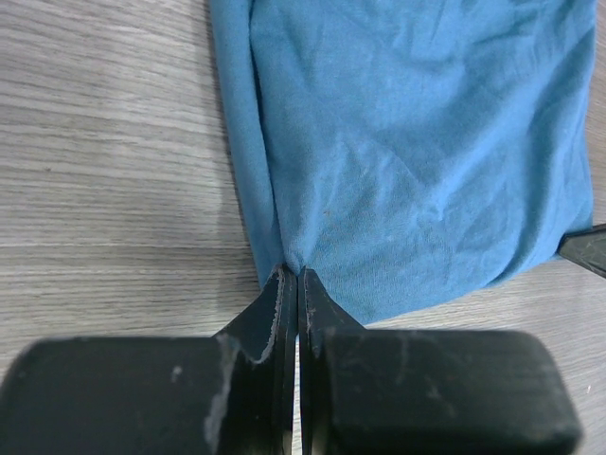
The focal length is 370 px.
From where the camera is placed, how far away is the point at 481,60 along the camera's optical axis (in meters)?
0.20

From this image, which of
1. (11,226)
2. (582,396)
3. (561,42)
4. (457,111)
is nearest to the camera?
(11,226)

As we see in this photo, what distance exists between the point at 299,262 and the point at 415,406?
0.11m

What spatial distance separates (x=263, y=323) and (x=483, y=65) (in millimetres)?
191

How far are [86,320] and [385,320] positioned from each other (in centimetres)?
14.6

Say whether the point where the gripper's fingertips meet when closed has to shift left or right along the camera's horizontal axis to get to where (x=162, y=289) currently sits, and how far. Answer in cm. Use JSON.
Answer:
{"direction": "left", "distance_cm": 5.3}

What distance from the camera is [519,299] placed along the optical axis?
28.4 cm

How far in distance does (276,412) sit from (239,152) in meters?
0.11

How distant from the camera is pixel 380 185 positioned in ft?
0.53

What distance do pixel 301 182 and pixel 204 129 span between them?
1.71 inches

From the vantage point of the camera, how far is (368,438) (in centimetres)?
2.9

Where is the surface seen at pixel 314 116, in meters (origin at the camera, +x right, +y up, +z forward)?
(0.004, 0.045, 0.148)

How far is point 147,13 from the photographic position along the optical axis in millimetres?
130

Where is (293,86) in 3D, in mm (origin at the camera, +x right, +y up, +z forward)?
(-4, 56, 146)

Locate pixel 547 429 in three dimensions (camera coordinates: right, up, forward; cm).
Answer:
(2.0, -1.6, 2.9)

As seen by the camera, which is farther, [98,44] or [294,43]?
[294,43]

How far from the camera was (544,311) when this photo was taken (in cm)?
30.8

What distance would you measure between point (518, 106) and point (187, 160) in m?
0.19

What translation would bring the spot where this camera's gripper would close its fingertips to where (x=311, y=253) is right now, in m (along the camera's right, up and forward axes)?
(0.007, 0.008, 0.002)

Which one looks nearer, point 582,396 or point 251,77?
point 251,77

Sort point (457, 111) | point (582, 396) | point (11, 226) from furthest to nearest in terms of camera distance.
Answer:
point (582, 396), point (457, 111), point (11, 226)

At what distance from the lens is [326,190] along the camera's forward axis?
0.15 meters

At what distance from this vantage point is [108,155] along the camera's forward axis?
131mm

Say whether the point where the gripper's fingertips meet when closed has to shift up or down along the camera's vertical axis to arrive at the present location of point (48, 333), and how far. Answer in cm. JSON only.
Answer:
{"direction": "down", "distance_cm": 1.8}

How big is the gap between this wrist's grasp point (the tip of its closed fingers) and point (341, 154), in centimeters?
5.3

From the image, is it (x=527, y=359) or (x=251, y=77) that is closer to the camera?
(x=527, y=359)

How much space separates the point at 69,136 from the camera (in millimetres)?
124
